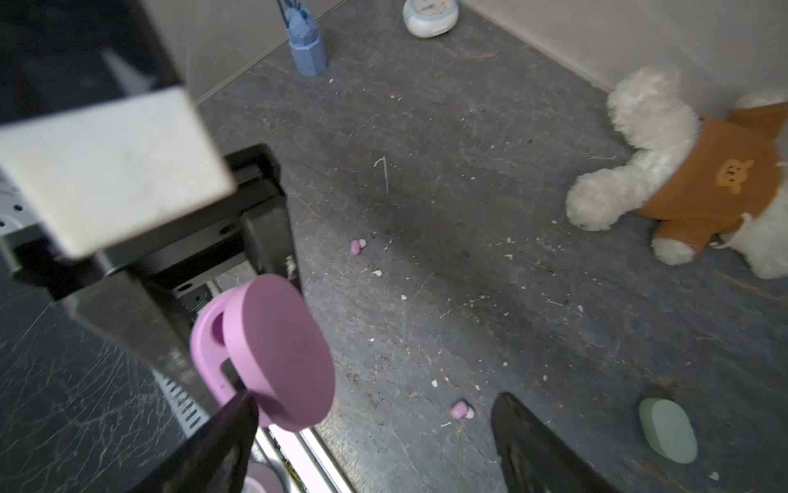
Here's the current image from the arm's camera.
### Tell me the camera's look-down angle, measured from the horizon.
70°

